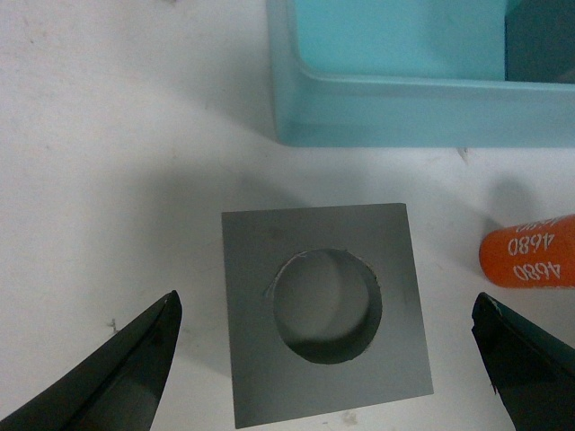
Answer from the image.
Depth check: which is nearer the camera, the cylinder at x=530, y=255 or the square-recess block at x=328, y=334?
The square-recess block.
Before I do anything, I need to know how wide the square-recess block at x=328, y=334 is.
Roughly 0.086 meters.
